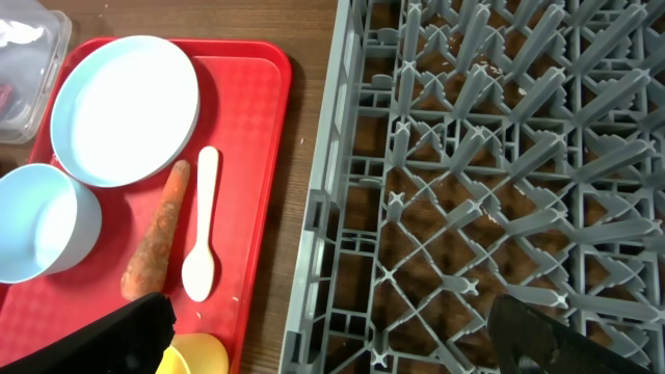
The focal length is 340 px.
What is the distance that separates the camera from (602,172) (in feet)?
0.863

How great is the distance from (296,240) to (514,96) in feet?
0.845

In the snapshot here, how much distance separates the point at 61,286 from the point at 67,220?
0.070 metres

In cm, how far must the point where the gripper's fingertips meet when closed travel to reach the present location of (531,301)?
20.4

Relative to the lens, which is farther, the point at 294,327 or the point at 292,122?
the point at 292,122

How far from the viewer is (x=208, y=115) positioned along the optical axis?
0.378 metres

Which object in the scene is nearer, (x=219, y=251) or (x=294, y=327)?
(x=294, y=327)

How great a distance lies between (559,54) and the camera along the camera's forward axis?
320 millimetres

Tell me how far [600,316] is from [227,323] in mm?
319

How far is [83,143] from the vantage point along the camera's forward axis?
0.388 meters

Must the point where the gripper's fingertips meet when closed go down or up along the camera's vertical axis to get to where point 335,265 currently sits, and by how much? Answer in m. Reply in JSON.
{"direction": "down", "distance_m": 0.037}

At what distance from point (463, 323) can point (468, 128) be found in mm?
176

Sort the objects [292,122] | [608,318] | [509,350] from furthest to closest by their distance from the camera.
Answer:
[292,122] > [608,318] > [509,350]

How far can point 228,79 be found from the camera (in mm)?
386

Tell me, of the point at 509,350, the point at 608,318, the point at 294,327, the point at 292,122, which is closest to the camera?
the point at 509,350

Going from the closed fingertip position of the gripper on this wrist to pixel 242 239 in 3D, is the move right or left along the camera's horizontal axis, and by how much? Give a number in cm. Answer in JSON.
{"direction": "left", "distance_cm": 8.6}

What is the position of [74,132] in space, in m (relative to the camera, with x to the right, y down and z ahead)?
(-0.299, -0.063, 0.391)

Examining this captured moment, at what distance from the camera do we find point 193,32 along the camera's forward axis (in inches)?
16.29

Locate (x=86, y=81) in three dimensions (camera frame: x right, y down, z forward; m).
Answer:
(-0.291, -0.126, 0.401)

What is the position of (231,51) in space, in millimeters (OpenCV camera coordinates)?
(-113, -155, 387)

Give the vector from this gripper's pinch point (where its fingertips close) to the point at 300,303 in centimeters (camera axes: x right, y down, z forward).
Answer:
(-1.8, 4.1, 12.3)

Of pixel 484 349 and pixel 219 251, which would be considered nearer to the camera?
pixel 484 349

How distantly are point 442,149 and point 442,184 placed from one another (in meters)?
0.033

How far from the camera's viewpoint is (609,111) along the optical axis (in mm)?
275

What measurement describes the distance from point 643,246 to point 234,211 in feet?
1.192

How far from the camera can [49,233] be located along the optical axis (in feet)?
1.213

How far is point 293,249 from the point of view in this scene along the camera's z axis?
12.91 inches
